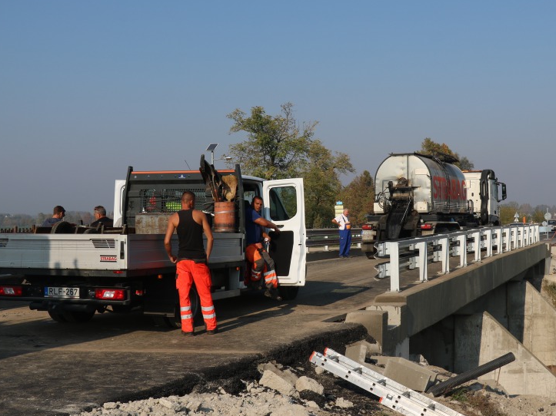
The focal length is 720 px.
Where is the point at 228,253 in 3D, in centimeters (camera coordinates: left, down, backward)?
(69, 63, -997)

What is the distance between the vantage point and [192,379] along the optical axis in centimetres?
616

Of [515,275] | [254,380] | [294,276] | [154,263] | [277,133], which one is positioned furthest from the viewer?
[277,133]

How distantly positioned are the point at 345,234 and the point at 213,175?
1587 centimetres

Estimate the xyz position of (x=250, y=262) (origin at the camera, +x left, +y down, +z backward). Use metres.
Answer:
(0.42, 0.83, -10.93)

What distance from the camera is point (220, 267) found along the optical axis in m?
9.70

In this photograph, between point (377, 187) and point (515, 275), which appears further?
point (377, 187)

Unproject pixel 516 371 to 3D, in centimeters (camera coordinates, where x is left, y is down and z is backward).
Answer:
(-540, 370, -1631)

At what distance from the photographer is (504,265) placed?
1919 cm

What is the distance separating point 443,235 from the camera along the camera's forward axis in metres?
13.2

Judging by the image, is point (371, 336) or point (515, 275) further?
point (515, 275)

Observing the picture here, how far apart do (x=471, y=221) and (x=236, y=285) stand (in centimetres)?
2126

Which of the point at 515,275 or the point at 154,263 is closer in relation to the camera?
the point at 154,263

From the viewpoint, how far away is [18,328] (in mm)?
9508

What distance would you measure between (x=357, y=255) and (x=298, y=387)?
21.3 meters

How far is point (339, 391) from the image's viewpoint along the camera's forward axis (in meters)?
6.99

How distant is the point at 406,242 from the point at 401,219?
13.7 metres

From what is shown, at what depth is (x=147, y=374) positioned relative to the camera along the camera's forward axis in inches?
249

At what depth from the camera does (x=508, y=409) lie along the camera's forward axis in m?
7.63

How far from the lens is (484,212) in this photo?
102 feet

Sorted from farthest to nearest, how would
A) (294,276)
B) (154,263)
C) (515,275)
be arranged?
(515,275), (294,276), (154,263)

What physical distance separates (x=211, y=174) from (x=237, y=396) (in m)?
5.05

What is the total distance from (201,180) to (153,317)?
97.9 inches
